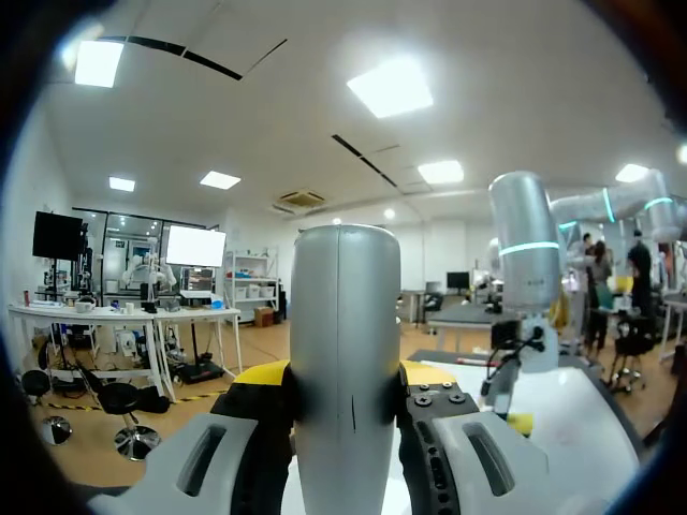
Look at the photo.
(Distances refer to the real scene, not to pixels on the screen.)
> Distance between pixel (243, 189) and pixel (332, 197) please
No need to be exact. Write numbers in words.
one hundred seventy-two centimetres
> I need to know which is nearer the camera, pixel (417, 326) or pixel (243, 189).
pixel (243, 189)
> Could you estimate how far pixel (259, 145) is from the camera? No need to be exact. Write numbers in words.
two hundred thirty-seven centimetres
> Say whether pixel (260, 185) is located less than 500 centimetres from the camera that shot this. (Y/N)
Y
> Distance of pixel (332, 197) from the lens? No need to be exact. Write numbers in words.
four hundred thirty centimetres
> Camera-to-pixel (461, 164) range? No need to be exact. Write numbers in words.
two hundred seventy-four centimetres
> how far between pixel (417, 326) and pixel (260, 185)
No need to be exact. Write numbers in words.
four hundred seven centimetres
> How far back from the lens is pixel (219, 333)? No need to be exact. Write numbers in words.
two hundred one centimetres
